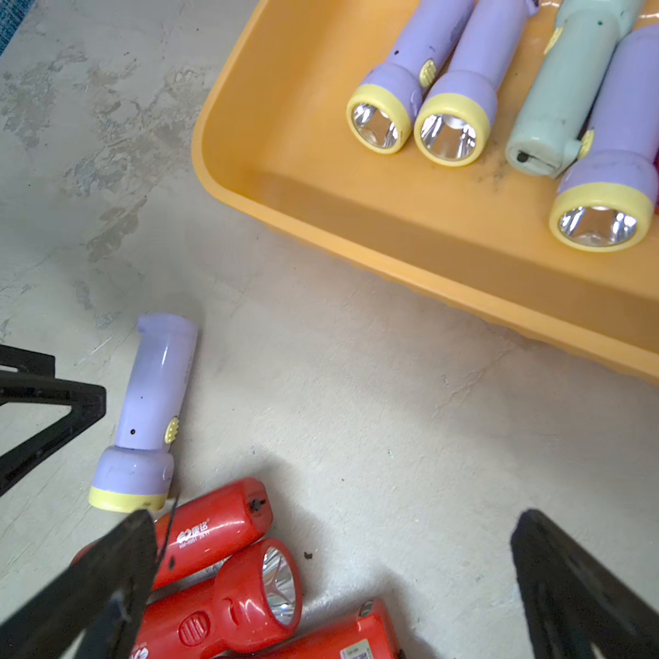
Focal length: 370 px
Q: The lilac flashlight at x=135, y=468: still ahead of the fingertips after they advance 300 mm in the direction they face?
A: No
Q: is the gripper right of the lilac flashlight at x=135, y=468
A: Yes
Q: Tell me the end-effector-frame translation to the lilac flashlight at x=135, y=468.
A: Left: 127 mm, down: 90 mm, forward: 107 mm
